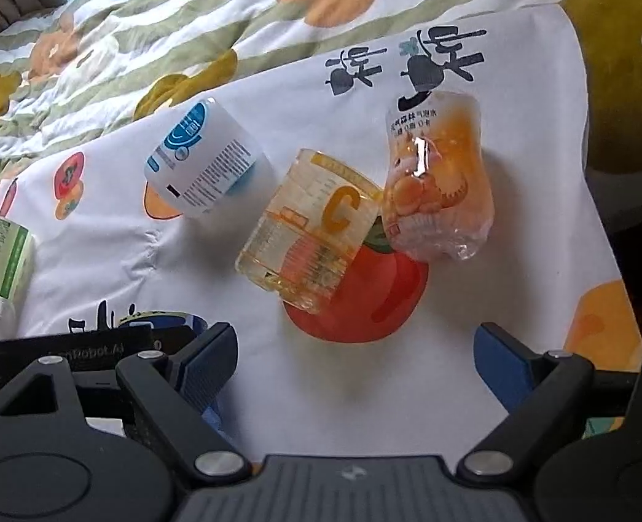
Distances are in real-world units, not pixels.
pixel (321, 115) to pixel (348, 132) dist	3.1 centimetres
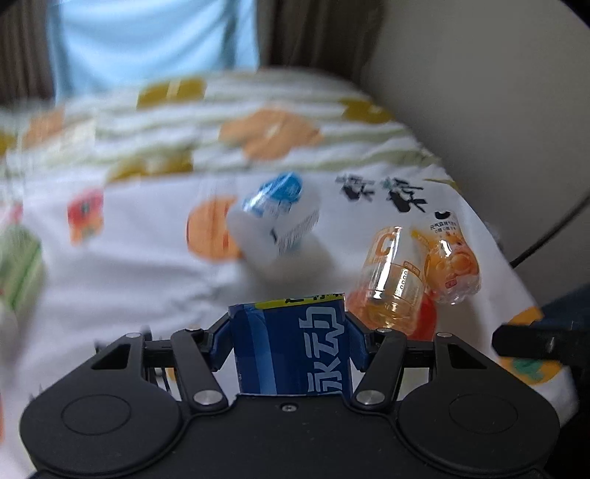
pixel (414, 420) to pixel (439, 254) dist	22.1 centimetres
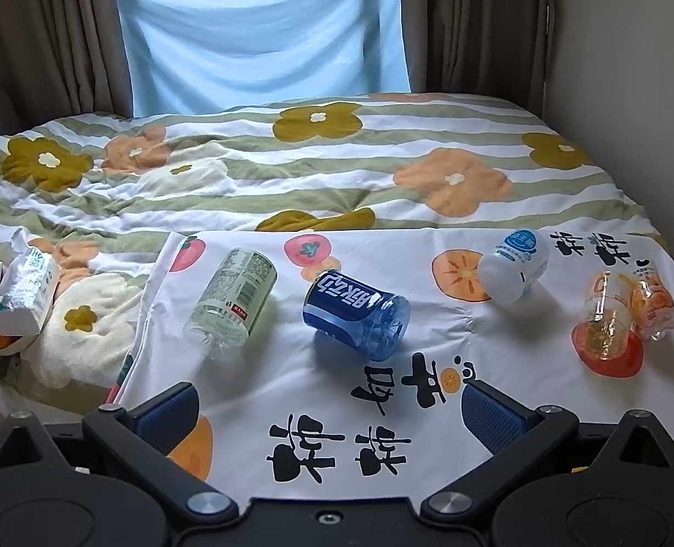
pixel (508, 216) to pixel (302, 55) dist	109.6 centimetres
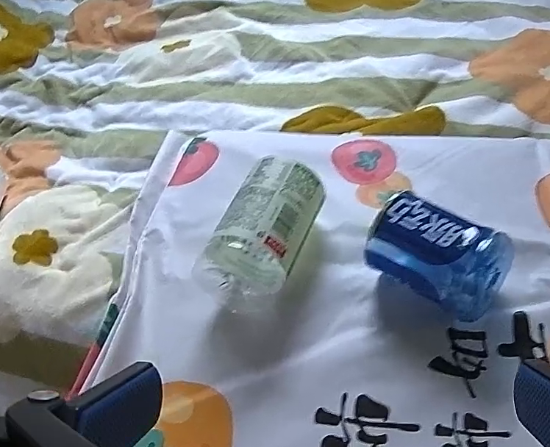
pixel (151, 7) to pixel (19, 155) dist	48.8 centimetres
